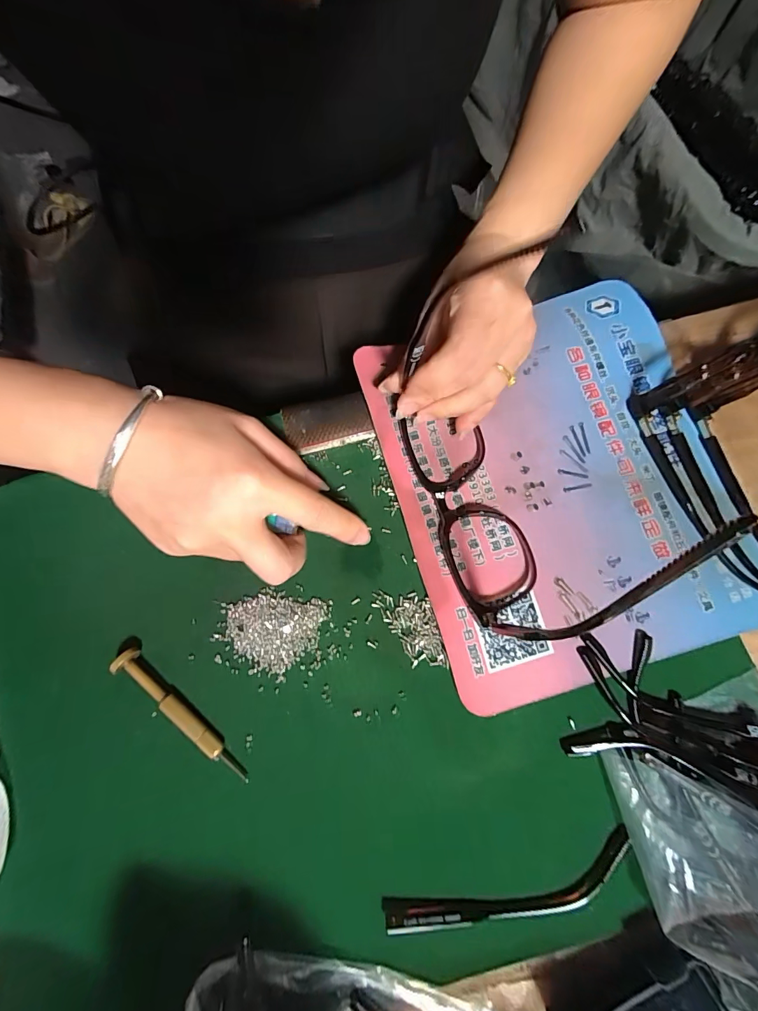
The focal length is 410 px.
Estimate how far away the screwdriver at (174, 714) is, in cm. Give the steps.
Edges: (115, 656), (248, 774)
Physical span across the line of sight ≈ 9.6 cm
Span in the image = √((248 - 115)² + (774 - 656)²) = 178 px
Distance = focal length · physical span / span in the image = 410 · 9.6 / 178 = 22.1 cm
